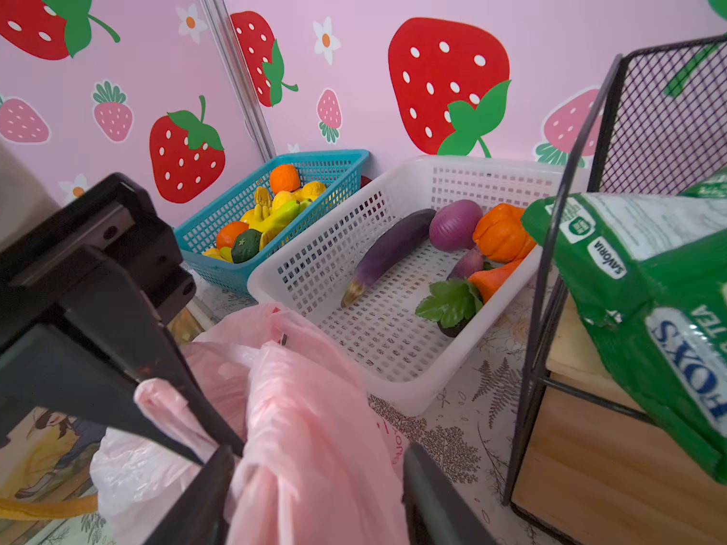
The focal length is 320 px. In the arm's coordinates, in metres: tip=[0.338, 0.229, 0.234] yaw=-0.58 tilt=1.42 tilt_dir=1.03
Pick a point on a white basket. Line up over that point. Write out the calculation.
White basket: pixel (312, 259)
Spot straight below the gripper: (314, 463)
Offset right in the picture ≈ -0.041 m
Offset up in the picture ≈ 0.334 m
Picture right, in the arm's axes = (cos(yaw), sin(yaw)) = (cos(-0.58), sin(-0.58)) = (0.836, -0.548)
Picture up, in the arm's axes = (-sin(yaw), cos(yaw)) = (0.548, 0.836)
Move = offset right × picture right + offset up × picture up = -0.041 × (0.836, -0.548) + 0.334 × (0.548, 0.836) = (0.149, 0.302) m
New position = tip + move = (0.338, 0.229) + (0.149, 0.302) = (0.487, 0.531) m
Length of the move = √(0.149² + 0.302²) = 0.337 m
Lined up before the move (within 0.02 m)? 0.337 ≥ 0.02, so no
